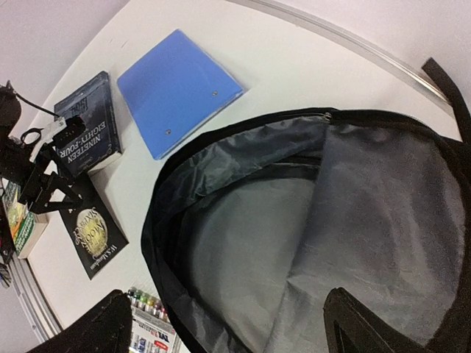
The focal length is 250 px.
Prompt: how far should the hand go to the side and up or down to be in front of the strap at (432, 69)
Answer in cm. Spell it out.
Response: Right twenty-nine centimetres / up eleven centimetres

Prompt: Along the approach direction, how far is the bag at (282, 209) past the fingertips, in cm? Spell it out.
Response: Eighteen centimetres

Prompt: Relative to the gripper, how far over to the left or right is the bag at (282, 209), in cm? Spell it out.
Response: Right six centimetres

